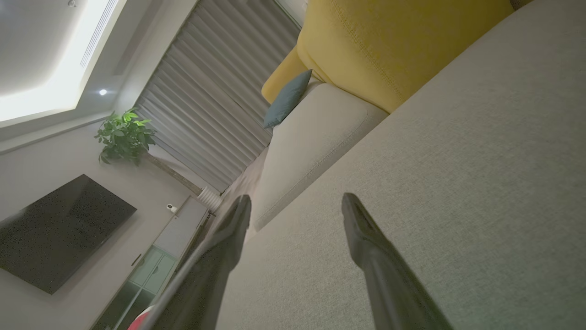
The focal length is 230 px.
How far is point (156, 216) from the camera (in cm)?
301.3
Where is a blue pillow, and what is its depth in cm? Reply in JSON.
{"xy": [285, 102], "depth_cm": 167.9}
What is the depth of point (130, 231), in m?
2.628
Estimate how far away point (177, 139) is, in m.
3.943
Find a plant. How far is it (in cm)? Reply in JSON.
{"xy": [125, 134], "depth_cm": 308.6}
